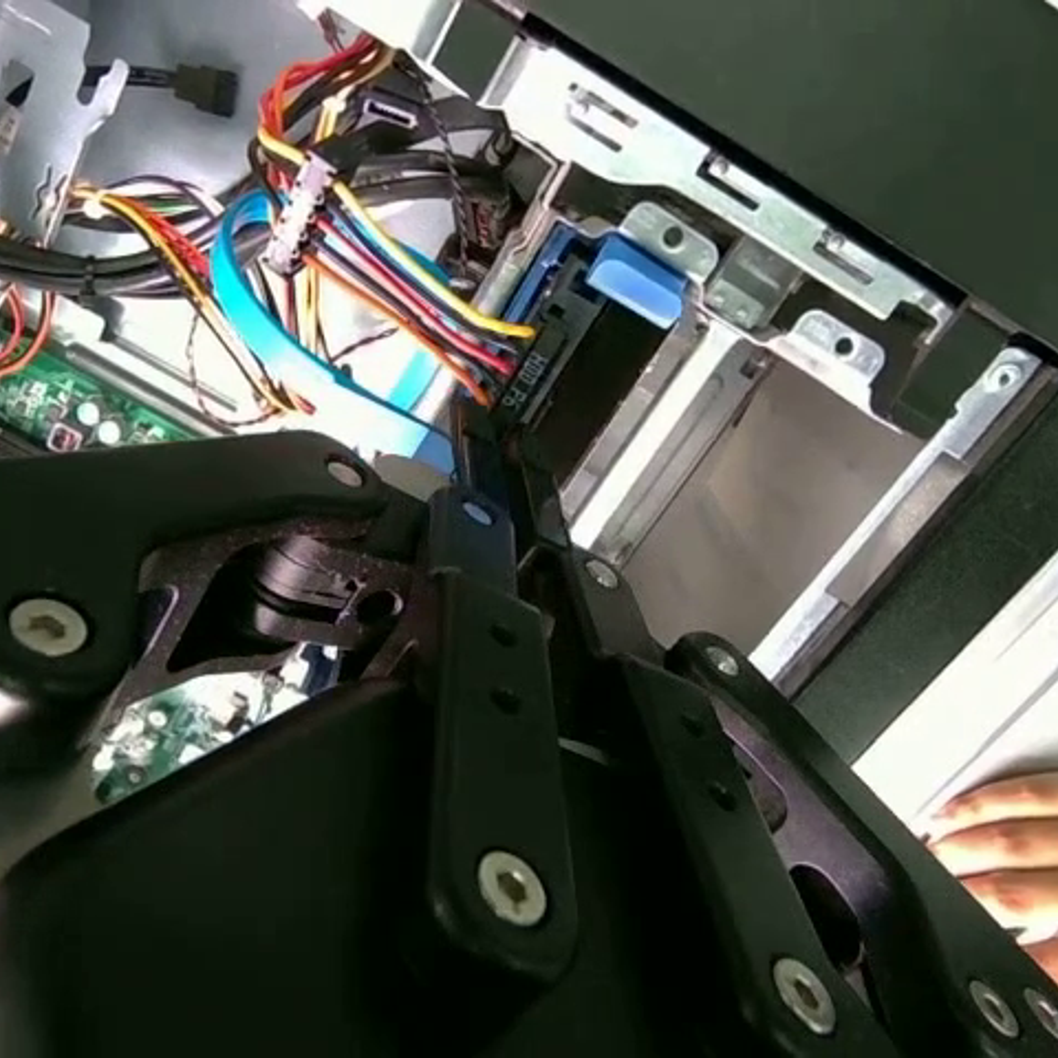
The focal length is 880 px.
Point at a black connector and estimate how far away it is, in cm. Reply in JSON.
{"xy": [206, 87], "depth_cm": 28.2}
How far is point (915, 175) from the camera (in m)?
0.13
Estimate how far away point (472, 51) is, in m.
0.13
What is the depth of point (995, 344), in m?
0.14
